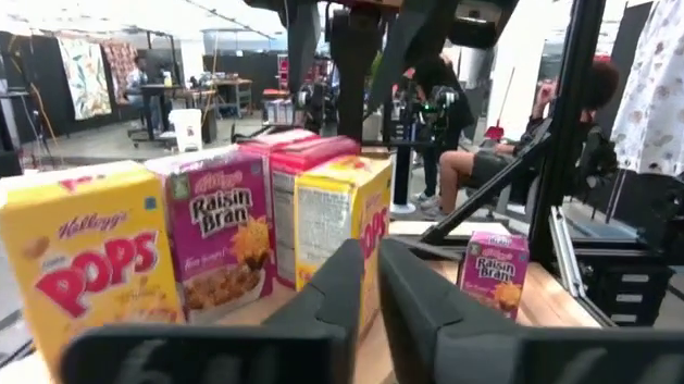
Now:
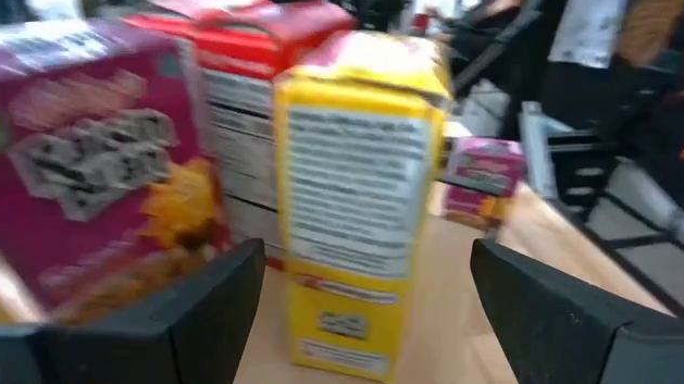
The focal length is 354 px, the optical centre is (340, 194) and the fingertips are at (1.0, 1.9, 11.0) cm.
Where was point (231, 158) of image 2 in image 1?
[281, 219]
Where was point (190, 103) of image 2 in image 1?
[265, 188]
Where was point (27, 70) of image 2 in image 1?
[205, 168]
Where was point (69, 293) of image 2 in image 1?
[193, 273]
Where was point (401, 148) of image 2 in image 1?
[341, 205]
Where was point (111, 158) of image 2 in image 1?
[224, 210]
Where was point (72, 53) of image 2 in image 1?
[222, 162]
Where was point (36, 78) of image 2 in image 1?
[207, 171]
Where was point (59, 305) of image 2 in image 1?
[187, 279]
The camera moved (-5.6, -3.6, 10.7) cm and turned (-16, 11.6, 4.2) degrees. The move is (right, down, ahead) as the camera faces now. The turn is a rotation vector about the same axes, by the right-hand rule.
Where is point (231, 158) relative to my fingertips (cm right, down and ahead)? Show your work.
In image 1: (281, 219)
Lens distortion: small
With the camera's turn undone = (281, 219) rotated by (16, -11.6, -4.2) degrees = (200, 125)
Parallax in y = 125 - 158 = -33 px
Pixels from centre = 125 - 194 = -69 px
Depth = (focal length * move down - pixels from centre * move ahead) / parallax = (354 * (-3.6) - (-69) * 10.7) / (-33) = (-1274.4 - (-738.3)) / (-33) = -536.1 / (-33) = 16.2 cm
Right of the camera = (x - centre x) * depth / focal length = (231 - 340) * 16.2 / 354 = -5.0 cm
Down from the camera = (y - centre y) * depth / focal length = (158 - 194) * 16.2 / 354 = -1.6 cm
From the fingertips = (right, down, depth) - fingertips = (-5.0, -1.6, 16.2) - (1.0, 1.9, 11.0) = (-6.0, -3.5, 5.2) cm
Between the fingers? no
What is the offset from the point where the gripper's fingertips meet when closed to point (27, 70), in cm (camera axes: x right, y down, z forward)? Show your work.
In image 1: (205, 168)
Lens distortion: small
With the camera's turn undone = (205, 168) rotated by (16, -11.6, -4.2) degrees = (96, 69)
Parallax in x = 96 - 27 = 69 px
Pixels from centre = 96 - 340 = -244 px
Depth = (focal length * move right - pixels from centre * move ahead) / parallax = (354 * (-5.6) - (-244) * 10.7) / 69 = (-1982.4 - (-2610.8)) / 69 = 628.4 / 69 = 9.1 cm
Right of the camera ~ -8.2 cm
Down from the camera ~ -3.3 cm
From the fingertips = (right, down, depth) - fingertips = (-8.2, -3.3, 9.1) - (1.0, 1.9, 11.0) = (-9.2, -5.2, -1.9) cm
Between the fingers? no
